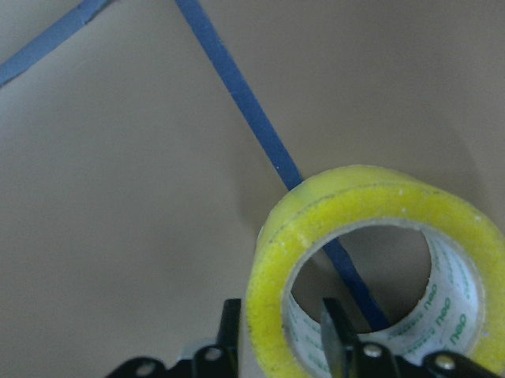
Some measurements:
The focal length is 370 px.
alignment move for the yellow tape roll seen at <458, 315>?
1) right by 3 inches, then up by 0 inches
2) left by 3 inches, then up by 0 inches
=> 1
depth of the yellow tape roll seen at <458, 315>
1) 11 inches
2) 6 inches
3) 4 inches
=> 2
